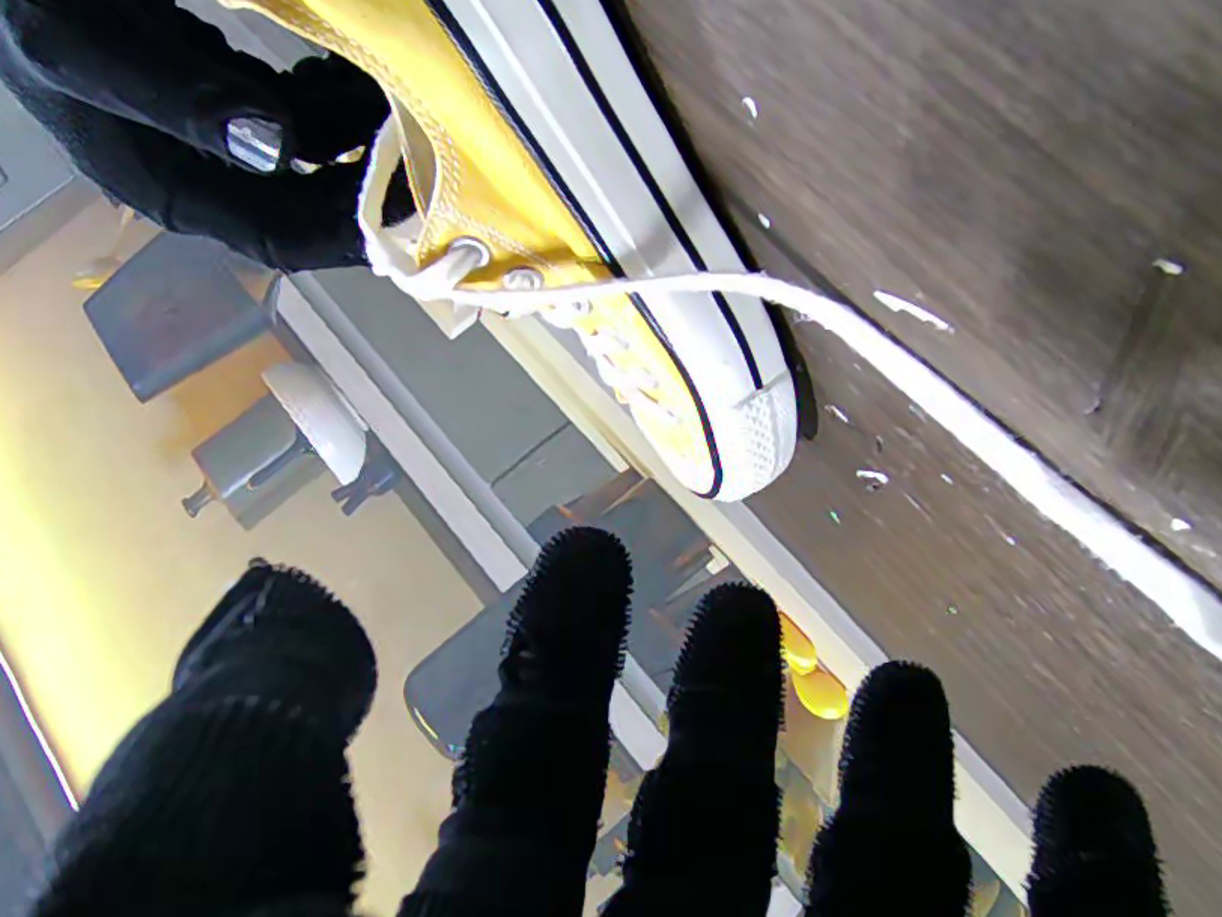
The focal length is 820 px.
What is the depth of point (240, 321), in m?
0.72
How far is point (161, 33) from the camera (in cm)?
21.8
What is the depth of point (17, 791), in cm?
63.4
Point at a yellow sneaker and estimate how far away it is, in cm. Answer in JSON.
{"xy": [554, 185], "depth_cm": 20.0}
